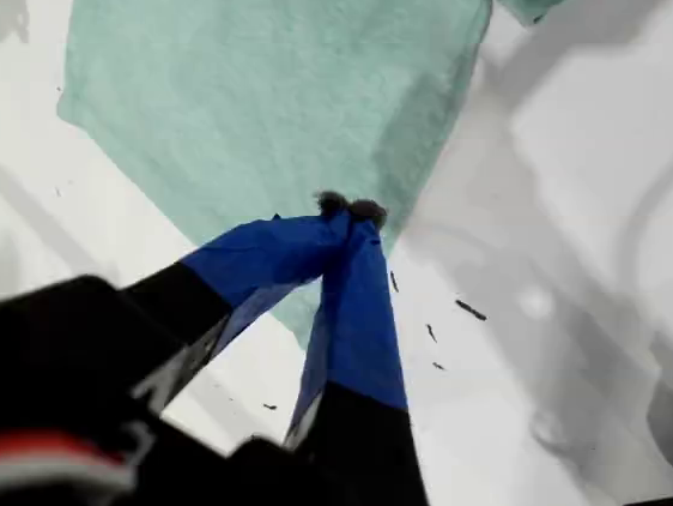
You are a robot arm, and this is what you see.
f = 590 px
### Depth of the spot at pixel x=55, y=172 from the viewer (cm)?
About 46 centimetres.

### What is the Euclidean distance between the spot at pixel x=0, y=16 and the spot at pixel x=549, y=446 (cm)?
About 48 centimetres.

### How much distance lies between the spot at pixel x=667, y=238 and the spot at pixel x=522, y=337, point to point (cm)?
About 7 centimetres.

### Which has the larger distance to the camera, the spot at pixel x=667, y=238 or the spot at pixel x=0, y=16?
The spot at pixel x=0, y=16.

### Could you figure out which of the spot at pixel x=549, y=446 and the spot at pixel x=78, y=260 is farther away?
The spot at pixel x=78, y=260.

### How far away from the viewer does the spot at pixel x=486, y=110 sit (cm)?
About 25 centimetres.

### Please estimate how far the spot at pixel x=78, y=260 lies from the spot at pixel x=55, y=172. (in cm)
About 7 centimetres.

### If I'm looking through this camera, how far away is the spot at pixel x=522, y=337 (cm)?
About 26 centimetres.

